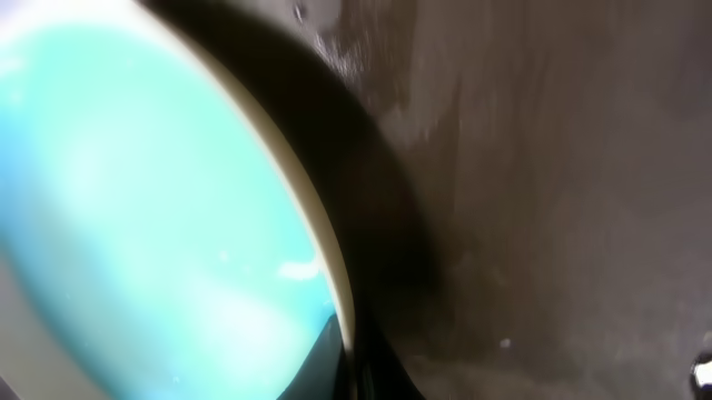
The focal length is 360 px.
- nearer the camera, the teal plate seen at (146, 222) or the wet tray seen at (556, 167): The wet tray.
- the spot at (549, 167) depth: 72 mm.
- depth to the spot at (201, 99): 92 mm.
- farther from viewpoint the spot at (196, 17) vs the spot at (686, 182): The spot at (196, 17).
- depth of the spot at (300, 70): 85 mm.
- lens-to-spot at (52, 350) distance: 165 mm.
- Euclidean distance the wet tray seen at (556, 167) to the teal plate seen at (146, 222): 119 mm.
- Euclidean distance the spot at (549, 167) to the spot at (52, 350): 215 mm.
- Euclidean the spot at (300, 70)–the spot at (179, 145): 42 mm.
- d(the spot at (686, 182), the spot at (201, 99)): 105 mm.
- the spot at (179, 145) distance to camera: 100 mm.
